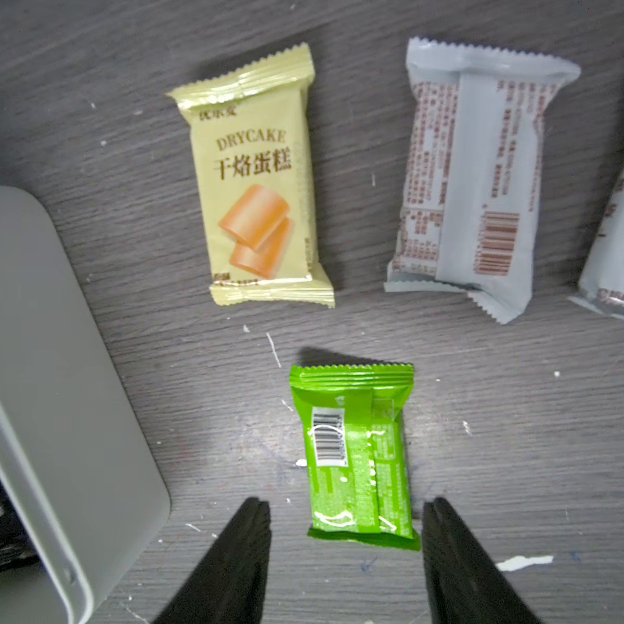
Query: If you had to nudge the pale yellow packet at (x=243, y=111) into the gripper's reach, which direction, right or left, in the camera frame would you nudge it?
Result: right
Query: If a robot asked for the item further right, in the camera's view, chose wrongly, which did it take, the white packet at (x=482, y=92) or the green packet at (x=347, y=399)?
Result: the green packet
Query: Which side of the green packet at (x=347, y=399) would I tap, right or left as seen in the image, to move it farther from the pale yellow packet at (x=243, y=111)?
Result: left
